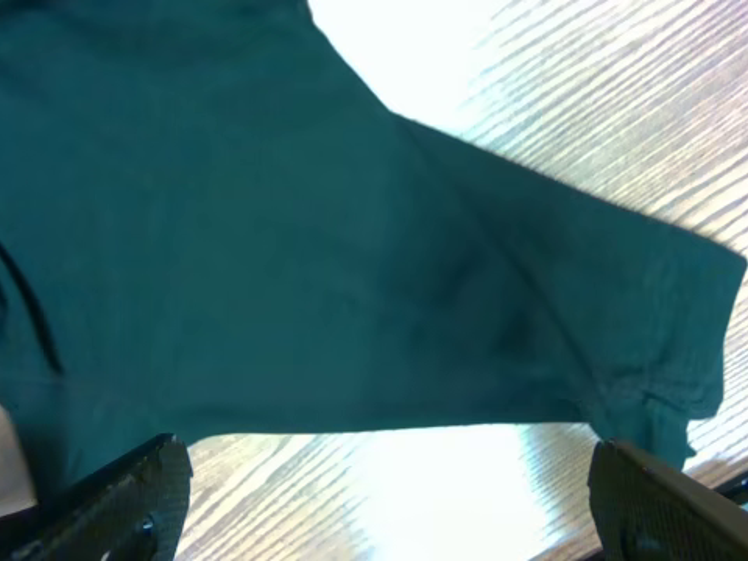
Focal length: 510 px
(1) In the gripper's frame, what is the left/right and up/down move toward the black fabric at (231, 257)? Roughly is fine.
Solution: Go 11 centimeters to the left and 6 centimeters down.
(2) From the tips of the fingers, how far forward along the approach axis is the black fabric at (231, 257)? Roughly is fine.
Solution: About 25 centimeters.
